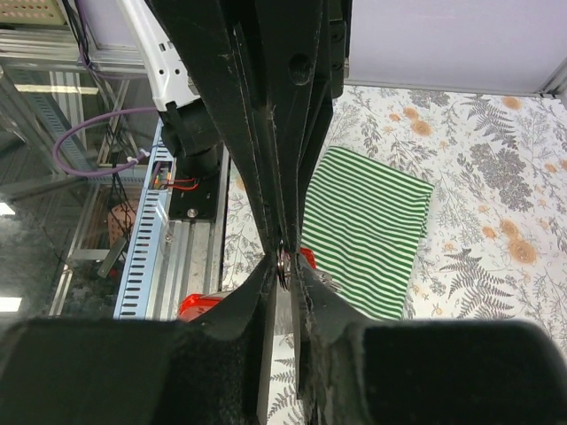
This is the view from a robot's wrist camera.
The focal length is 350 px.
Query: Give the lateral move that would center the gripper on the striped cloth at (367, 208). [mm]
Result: 126 millimeters to the right
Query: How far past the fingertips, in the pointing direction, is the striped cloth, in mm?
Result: 280 millimeters
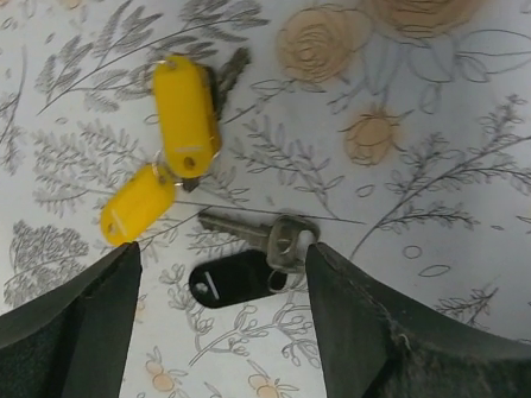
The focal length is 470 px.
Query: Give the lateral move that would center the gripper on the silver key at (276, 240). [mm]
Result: 21 millimeters to the right
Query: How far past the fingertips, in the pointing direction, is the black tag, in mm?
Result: 22 millimeters
